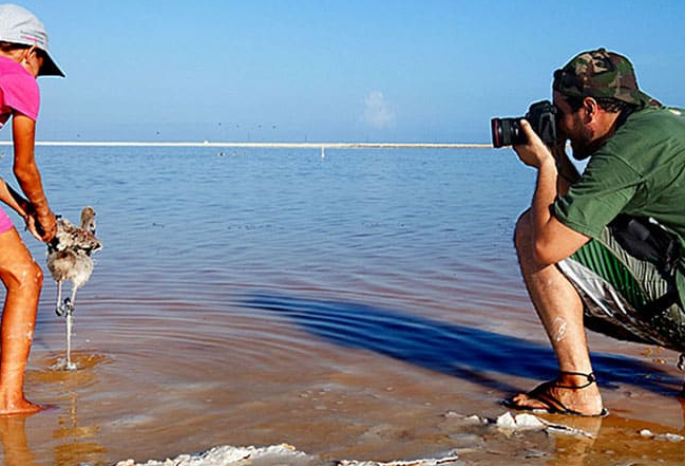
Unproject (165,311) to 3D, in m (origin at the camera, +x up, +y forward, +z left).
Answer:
(-0.66, 7.07, 1.49)

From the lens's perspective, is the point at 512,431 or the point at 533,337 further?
the point at 533,337

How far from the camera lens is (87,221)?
5671 mm

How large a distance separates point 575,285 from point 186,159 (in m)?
57.3

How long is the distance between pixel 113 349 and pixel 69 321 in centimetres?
53

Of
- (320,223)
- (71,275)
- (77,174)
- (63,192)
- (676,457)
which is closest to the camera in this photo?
(676,457)

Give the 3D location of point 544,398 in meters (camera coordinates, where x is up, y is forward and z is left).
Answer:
(-0.88, 4.55, -1.06)

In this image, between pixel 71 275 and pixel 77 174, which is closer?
pixel 71 275

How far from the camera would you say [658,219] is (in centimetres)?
410

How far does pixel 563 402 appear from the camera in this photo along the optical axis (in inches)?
175

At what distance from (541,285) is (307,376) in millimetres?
1559

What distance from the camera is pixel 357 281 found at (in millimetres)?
8745

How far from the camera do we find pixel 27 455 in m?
3.74

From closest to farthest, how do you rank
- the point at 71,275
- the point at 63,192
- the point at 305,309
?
the point at 71,275 → the point at 305,309 → the point at 63,192

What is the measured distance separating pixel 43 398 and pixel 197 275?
426 cm

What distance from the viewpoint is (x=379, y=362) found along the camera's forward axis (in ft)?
18.3

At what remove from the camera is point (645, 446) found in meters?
3.98

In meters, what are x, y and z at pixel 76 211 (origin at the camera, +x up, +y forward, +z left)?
(0.40, 15.91, 5.03)

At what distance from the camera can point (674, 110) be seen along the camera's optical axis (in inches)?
164

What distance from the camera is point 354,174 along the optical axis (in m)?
35.4

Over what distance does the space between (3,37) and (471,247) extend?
307 inches

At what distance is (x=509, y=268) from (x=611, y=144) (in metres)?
5.65

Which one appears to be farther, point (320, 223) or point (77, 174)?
point (77, 174)
